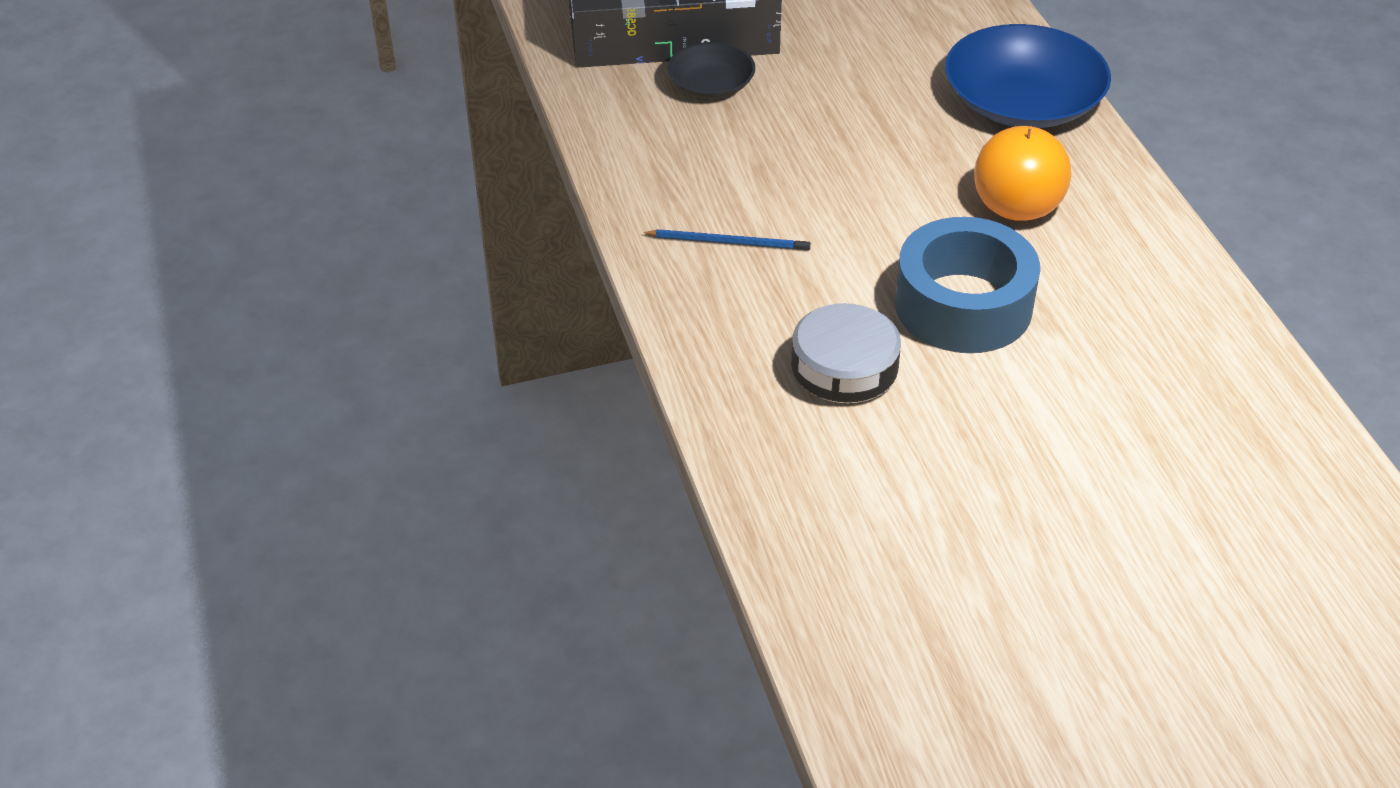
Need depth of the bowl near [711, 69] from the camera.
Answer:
~167 cm
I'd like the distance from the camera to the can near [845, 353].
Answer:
~135 cm
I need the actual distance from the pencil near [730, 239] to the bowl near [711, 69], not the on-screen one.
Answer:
~25 cm
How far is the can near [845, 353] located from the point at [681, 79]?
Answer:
~42 cm
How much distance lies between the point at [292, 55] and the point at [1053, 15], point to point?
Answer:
~135 cm
